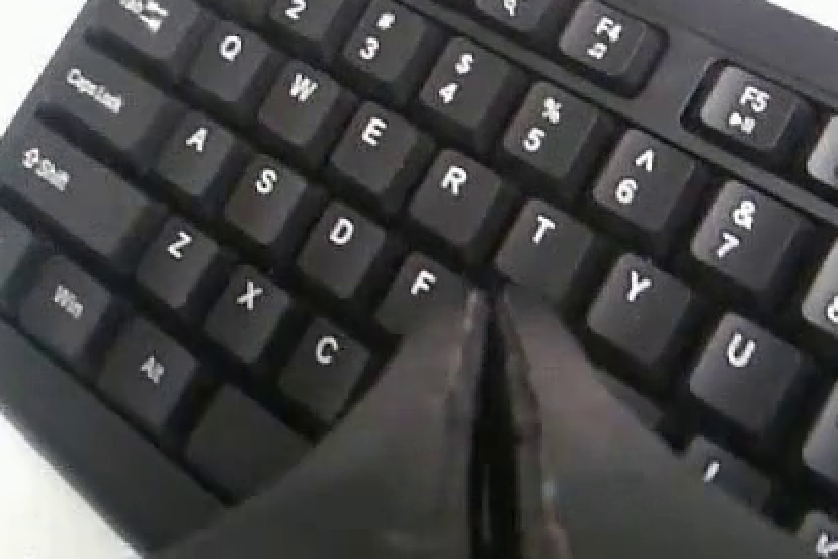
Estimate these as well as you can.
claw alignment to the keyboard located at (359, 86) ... 0.024 m to the left / 0.013 m up
